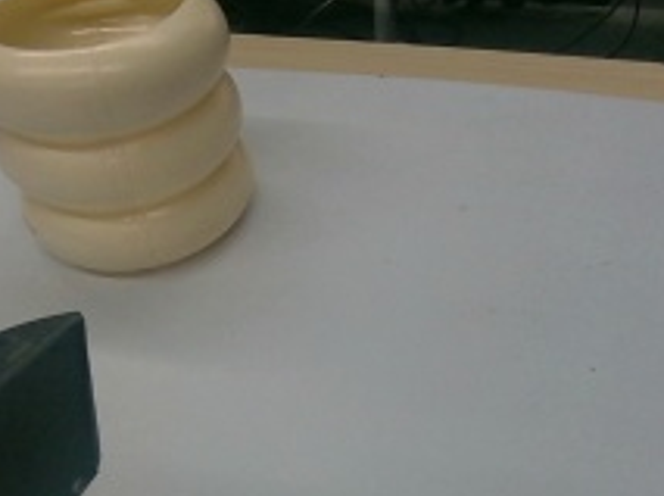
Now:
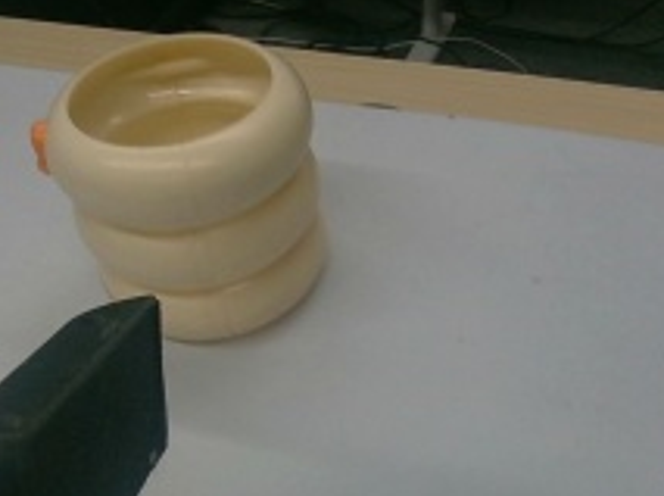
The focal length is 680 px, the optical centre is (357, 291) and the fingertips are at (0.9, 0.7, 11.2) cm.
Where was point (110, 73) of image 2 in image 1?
[32, 6]
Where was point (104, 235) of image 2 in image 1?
[19, 154]
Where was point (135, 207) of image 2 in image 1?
[46, 112]
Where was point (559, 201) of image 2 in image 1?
[486, 142]
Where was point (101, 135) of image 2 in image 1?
[12, 44]
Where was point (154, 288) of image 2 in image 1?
[71, 212]
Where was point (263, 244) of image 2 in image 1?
[184, 163]
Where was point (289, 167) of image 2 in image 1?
[205, 81]
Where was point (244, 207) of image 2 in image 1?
[161, 119]
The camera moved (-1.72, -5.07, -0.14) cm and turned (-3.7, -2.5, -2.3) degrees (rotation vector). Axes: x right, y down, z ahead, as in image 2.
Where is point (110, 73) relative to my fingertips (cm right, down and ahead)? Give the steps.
In image 1: (32, 6)
Lens distortion: small
With the camera's turn undone = (32, 6) rotated by (3.7, 2.5, 2.3) degrees = (71, -53)
Disparity in y = -53 - 73 = -126 px
Pixels from centre = -53 - 291 = -344 px
Depth = (focal length · move down - pixels from centre · move ahead) / disparity = (680 · (-5.07) - (-344) · (-0.14)) / (-126) = (-3447.6 - 48.16) / (-126) = -3495.76 / (-126) = 27.7 cm
Right of the camera = (x - centre x) · depth / focal length = (110 - 357) · 27.7 / 680 = -10.1 cm
Down from the camera = (y - centre y) · depth / focal length = (73 - 291) · 27.7 / 680 = -8.9 cm
From the fingertips = (right, down, depth) - fingertips = (-10.1, -8.9, 27.7) - (0.9, 0.7, 11.2) = (-11.0, -9.6, 16.5) cm
Between the fingers? no
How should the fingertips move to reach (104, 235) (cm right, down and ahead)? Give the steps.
In image 1: (19, 154)
Lens distortion: small
With the camera's turn undone = (19, 154) rotated by (3.7, 2.5, 2.3) degrees = (57, 98)
Disparity in y = 98 - 235 = -137 px
Pixels from centre = 98 - 291 = -193 px
Depth = (focal length · move down - pixels from centre · move ahead) / disparity = (680 · (-5.07) - (-193) · (-0.14)) / (-137) = (-3447.6 - 27.02) / (-137) = -3474.62 / (-137) = 25.4 cm
Right of the camera = (x - centre x) · depth / focal length = (104 - 357) · 25.4 / 680 = -9.5 cm
Down from the camera = (y - centre y) · depth / focal length = (235 - 291) · 25.4 / 680 = -2.1 cm
From the fingertips = (right, down, depth) - fingertips = (-9.5, -2.1, 25.4) - (0.9, 0.7, 11.2) = (-10.4, -2.8, 14.2) cm
Between the fingers? no
